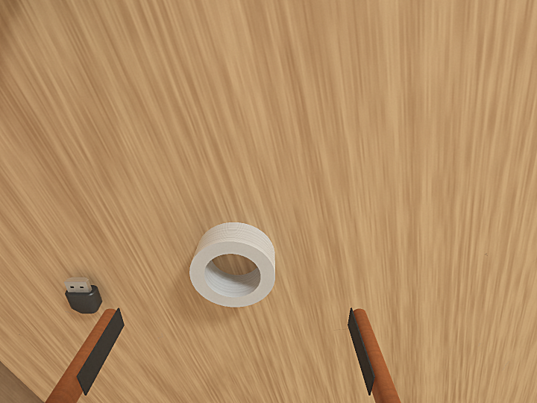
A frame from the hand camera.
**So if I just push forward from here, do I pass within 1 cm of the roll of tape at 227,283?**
no

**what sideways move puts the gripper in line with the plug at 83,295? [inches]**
left 4.1 in

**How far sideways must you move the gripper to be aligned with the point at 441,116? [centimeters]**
right 9.8 cm

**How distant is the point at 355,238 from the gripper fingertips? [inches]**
about 3.4 in

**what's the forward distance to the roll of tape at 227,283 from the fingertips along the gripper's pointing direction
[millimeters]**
about 48 mm

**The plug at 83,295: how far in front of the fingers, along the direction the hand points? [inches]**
about 1.9 in

